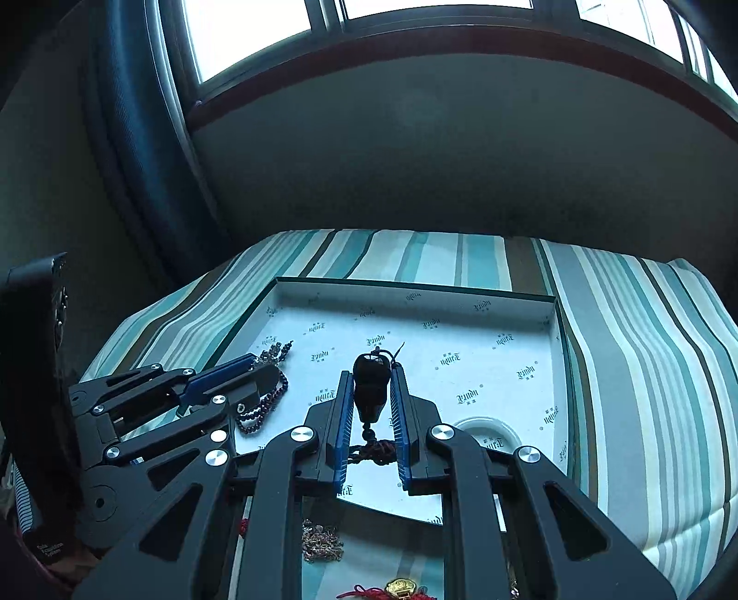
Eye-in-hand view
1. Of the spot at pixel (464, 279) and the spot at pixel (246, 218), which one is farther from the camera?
The spot at pixel (246, 218).
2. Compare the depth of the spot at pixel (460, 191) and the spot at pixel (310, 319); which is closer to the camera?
The spot at pixel (310, 319).
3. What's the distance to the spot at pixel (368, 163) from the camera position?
0.609 m.
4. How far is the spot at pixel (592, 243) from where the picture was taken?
0.545 m.
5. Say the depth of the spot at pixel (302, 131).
0.585 m.
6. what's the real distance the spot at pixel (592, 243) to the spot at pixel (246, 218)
1.023 m.
